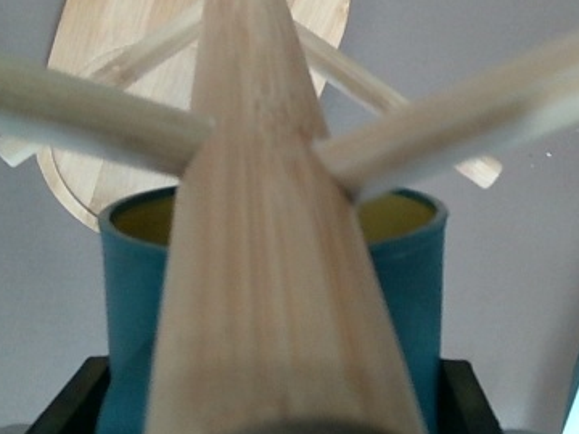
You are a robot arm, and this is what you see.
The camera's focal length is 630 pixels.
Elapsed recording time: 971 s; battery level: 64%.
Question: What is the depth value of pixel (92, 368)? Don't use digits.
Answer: one hundred fifty millimetres

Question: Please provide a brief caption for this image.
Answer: Wooden rack before blue-green gripper fingers

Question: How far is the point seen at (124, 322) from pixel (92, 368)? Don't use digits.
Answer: thirty-six millimetres

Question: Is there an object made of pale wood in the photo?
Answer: Yes, a pale wooden object is visible in the photo.

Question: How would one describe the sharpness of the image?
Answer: Somewhat soft, with blurry areas

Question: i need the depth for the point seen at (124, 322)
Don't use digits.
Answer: one hundred twenty-one millimetres

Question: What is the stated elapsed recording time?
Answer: The stated elapsed recording time is 971 s.

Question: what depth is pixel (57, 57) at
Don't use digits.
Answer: three hundred eleven millimetres

